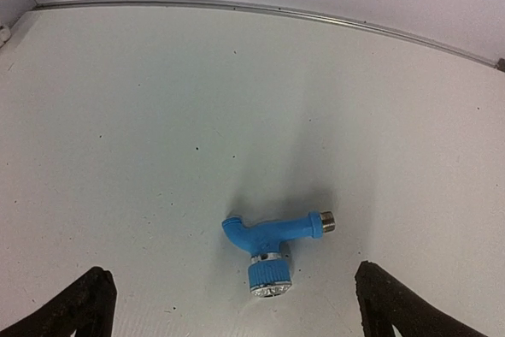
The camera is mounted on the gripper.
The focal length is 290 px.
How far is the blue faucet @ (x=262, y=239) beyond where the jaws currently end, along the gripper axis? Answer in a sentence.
Only counting the approach direction, the blue faucet @ (x=262, y=239) is forward of the fingertip plane by 0.13 metres.
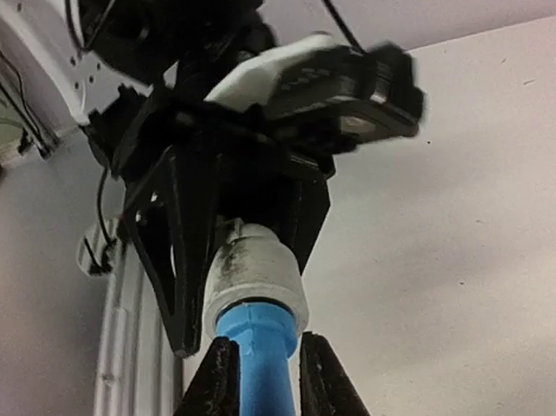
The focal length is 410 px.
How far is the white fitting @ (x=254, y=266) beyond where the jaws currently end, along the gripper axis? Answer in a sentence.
Only counting the approach direction, the white fitting @ (x=254, y=266) is forward of the fingertip plane by 0.04 metres.
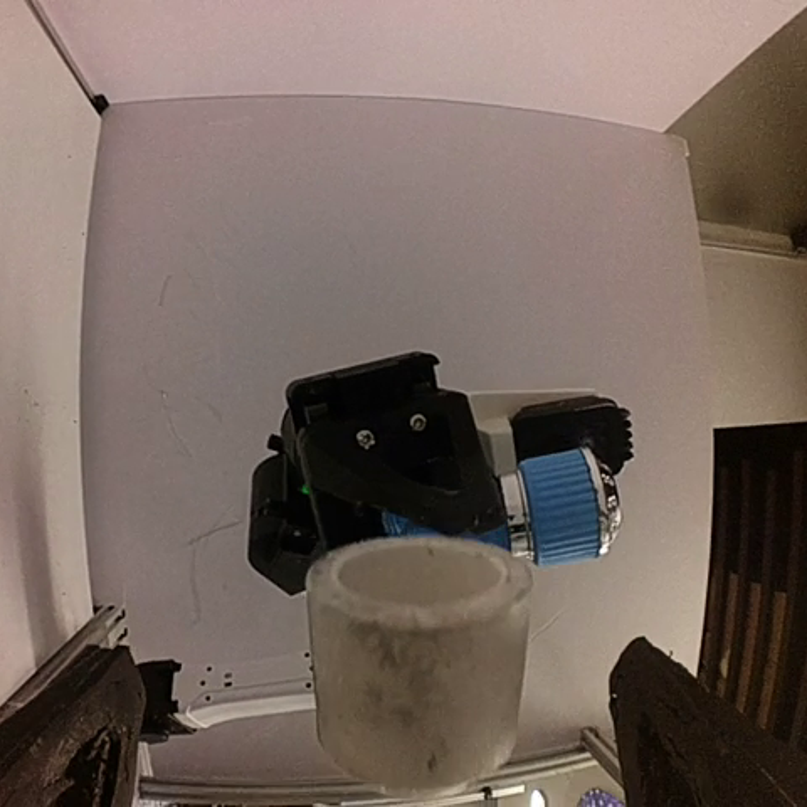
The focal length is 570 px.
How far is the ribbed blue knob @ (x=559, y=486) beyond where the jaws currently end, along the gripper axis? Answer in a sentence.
Only counting the approach direction, the ribbed blue knob @ (x=559, y=486) is forward of the fingertip plane by 0.08 metres.
